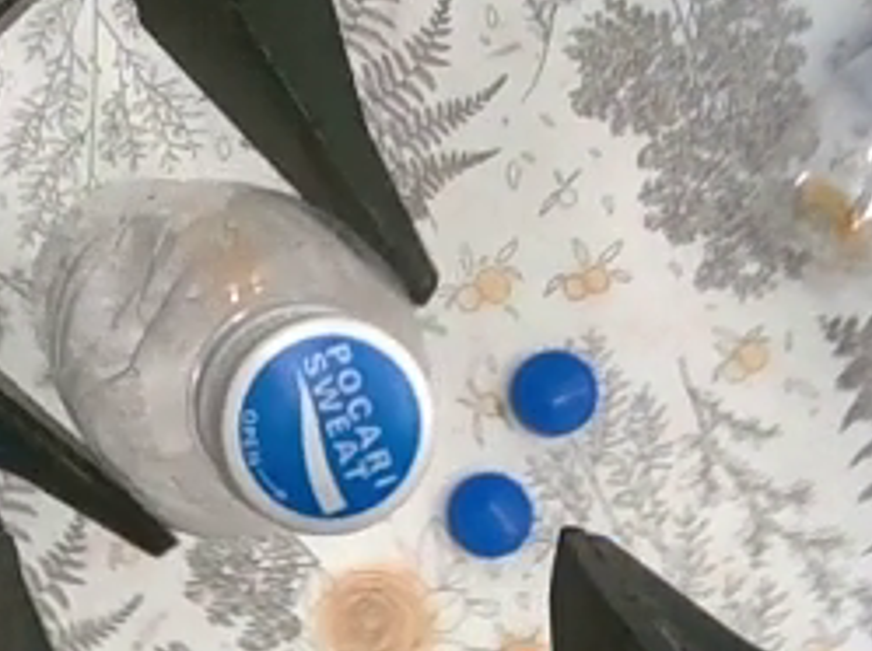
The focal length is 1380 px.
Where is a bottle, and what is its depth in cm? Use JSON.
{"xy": [232, 348], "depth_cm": 19.8}
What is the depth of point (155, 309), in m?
0.226
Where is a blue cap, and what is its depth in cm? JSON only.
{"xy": [558, 386], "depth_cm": 48.0}
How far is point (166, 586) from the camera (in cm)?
49.2
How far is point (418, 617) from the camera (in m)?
0.485
